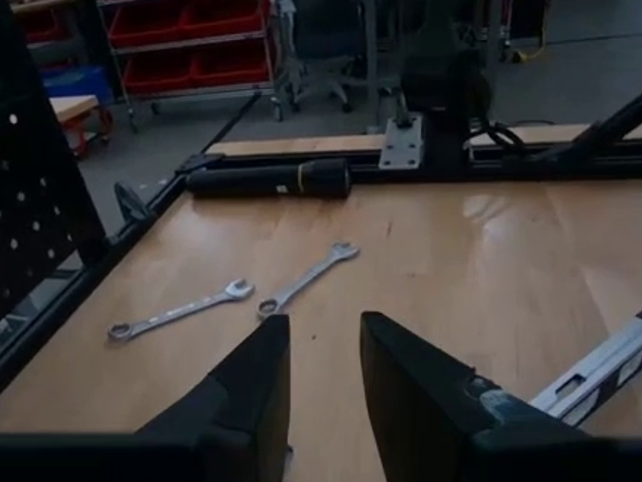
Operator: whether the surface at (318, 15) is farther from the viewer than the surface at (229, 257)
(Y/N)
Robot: Y
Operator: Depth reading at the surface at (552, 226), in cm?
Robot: 51.4
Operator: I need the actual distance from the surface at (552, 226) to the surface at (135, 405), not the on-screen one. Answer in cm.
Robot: 43.5
